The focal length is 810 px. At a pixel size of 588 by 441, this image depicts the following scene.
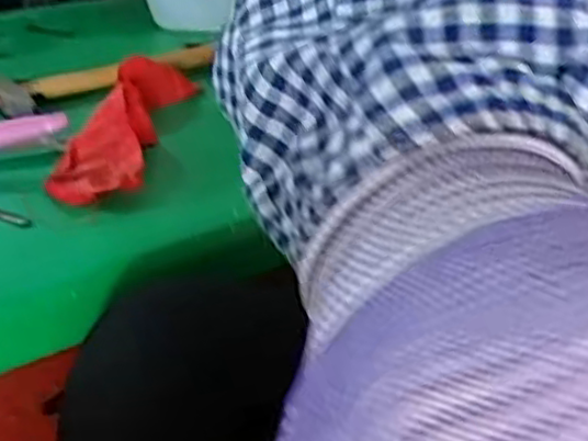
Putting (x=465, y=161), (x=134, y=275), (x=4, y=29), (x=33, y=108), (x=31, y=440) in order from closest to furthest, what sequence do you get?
(x=465, y=161), (x=134, y=275), (x=33, y=108), (x=4, y=29), (x=31, y=440)

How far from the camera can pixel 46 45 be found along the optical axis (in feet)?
2.72

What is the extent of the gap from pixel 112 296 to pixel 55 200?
99 millimetres

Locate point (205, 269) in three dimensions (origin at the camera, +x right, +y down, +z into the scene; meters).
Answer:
(-0.049, 0.027, 0.449)

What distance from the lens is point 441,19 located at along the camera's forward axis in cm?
17.2

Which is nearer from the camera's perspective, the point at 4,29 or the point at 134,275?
the point at 134,275

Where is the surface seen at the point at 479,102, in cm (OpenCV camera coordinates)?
(3.7, -2.3, 16.1)

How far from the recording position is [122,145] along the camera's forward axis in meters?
0.51

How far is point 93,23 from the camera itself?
0.85 meters

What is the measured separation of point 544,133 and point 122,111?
403mm

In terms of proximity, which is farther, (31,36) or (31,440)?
(31,440)

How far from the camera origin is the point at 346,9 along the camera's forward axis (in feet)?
0.70

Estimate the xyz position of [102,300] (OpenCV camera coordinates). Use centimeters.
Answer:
(-10.0, 4.2, 42.2)

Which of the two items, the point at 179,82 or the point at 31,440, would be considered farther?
the point at 31,440

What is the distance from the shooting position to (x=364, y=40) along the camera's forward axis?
174 millimetres

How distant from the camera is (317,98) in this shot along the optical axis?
0.626 ft

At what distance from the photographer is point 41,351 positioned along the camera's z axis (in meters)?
0.42

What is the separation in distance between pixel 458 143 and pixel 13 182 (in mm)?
416

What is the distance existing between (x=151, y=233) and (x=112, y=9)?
49.0 cm

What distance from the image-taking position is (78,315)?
1.369 feet

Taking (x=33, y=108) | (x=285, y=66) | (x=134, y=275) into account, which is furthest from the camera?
(x=33, y=108)

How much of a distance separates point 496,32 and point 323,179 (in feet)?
0.16

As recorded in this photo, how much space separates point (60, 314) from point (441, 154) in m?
0.30
